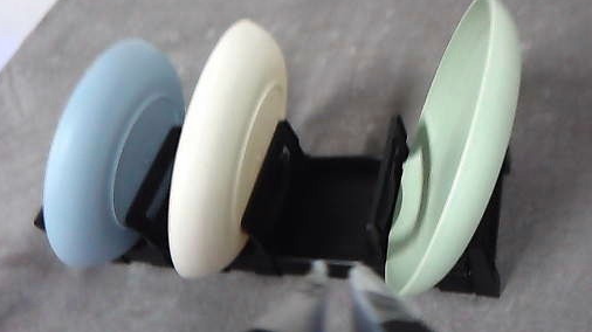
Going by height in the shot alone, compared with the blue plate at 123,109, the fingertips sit lower.
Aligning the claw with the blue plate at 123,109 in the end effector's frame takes 165 mm left and 25 mm down.
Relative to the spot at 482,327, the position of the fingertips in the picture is higher.
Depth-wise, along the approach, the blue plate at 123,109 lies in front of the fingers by 284 mm.
